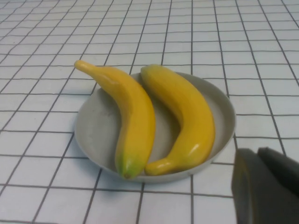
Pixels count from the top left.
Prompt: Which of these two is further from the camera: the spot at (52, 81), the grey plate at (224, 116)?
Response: the spot at (52, 81)

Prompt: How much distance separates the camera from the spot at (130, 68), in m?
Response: 0.503 m

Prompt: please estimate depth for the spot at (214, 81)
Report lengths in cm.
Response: 45.3 cm

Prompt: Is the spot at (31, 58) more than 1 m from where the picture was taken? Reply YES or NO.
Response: NO

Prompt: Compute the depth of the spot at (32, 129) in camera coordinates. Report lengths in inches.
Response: 15.5 in

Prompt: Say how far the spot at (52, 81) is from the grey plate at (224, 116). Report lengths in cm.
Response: 29.3 cm

